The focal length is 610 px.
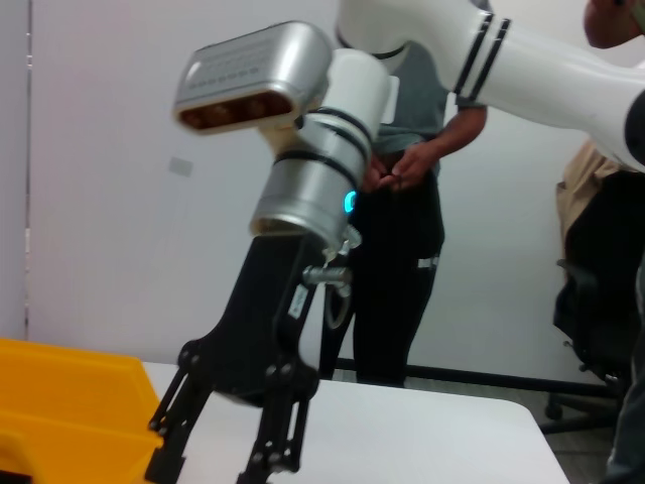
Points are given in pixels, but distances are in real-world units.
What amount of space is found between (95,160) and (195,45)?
19.7 cm

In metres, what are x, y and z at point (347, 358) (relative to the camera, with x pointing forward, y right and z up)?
(2.742, 0.140, -0.510)

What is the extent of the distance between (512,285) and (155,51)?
83.85 inches

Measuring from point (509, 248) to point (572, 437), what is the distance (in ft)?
2.581

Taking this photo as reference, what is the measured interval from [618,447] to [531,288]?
104.9 centimetres

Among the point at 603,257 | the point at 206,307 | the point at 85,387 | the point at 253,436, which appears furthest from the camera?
the point at 603,257

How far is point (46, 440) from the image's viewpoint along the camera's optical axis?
497 mm

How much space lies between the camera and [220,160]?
2.615ft

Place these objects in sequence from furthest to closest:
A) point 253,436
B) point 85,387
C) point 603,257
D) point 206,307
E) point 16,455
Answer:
1. point 603,257
2. point 206,307
3. point 253,436
4. point 85,387
5. point 16,455

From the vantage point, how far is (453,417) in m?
0.702

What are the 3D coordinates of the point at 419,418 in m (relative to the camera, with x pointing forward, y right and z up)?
(0.693, 0.117, -0.196)

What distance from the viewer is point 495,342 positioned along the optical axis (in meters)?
2.657

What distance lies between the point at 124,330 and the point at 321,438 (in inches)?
13.64

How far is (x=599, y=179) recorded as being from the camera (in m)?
2.418

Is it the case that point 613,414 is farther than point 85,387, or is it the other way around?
point 613,414

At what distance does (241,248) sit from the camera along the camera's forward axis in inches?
32.03

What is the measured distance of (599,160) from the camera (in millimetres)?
2409

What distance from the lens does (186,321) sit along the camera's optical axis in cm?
83.3

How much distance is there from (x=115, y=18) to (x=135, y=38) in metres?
0.034

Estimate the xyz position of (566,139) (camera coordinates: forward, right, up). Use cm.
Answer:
(248.0, 100.5, 42.1)

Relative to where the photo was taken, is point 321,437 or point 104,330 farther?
point 104,330

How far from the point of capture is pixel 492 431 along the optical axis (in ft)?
2.218
